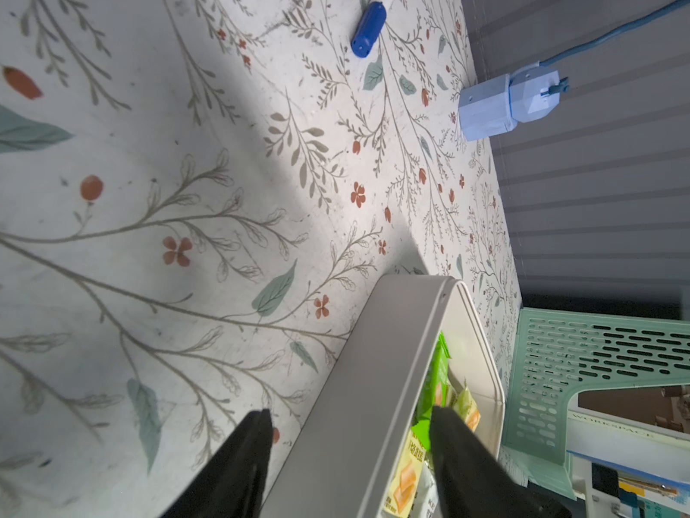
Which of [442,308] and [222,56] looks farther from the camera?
[442,308]

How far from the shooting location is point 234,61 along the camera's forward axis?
0.137 m

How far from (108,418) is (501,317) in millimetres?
536

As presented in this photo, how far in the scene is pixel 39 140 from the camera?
8.9 cm

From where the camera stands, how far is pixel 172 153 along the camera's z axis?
11.7 cm

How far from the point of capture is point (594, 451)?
0.462m

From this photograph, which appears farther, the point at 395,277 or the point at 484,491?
the point at 395,277

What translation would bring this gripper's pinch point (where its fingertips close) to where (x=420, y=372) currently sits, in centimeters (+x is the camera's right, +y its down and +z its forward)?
(4.1, 0.8, 6.4)

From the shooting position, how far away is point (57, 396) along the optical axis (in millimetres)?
92

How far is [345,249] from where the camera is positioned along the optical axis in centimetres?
19.6

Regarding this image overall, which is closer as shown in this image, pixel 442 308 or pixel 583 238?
pixel 442 308

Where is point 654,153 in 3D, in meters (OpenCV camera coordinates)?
(0.426, -0.137, 0.396)

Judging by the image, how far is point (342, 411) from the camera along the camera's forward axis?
165 mm

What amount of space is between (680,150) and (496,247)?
24.7cm

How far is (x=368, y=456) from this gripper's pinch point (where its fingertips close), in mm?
64

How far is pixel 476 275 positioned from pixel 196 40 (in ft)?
1.274

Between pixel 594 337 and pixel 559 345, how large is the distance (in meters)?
0.055

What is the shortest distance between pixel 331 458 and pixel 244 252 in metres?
0.108

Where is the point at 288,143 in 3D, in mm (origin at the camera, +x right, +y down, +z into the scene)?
(-31, -59, 160)

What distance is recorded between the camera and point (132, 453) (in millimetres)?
106

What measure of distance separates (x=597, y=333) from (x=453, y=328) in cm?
44.9

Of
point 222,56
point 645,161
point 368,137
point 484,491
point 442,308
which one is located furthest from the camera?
point 645,161

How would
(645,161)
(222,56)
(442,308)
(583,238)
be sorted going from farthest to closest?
(583,238)
(645,161)
(442,308)
(222,56)

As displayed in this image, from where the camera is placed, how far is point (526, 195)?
20.24 inches

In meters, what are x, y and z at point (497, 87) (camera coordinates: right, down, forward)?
(0.172, -0.182, 0.327)

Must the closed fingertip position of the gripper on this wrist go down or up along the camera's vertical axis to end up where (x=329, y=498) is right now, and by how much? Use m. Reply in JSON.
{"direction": "down", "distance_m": 0.057}

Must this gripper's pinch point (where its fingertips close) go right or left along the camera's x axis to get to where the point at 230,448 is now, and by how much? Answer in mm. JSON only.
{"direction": "left", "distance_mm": 30}
